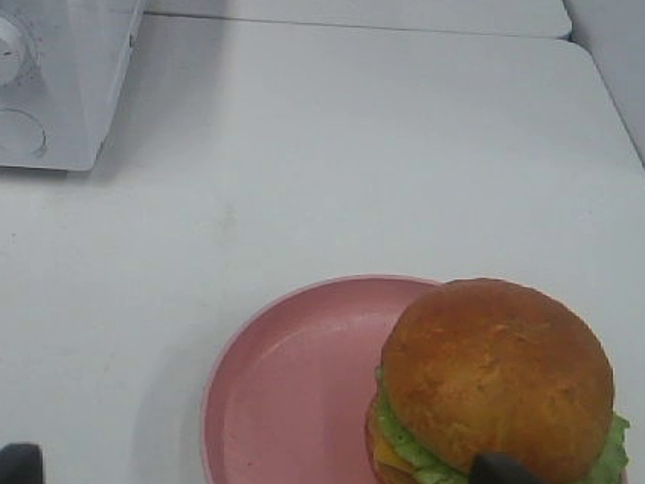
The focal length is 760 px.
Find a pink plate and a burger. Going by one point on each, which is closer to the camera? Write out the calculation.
Pink plate: at (287, 437), depth ~ 39.8 cm
Burger: at (493, 402), depth ~ 31.5 cm
Comparison: 31.5 < 39.8
Closer to the camera: burger
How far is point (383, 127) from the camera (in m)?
0.583
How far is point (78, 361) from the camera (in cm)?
42.7
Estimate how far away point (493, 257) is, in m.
0.497
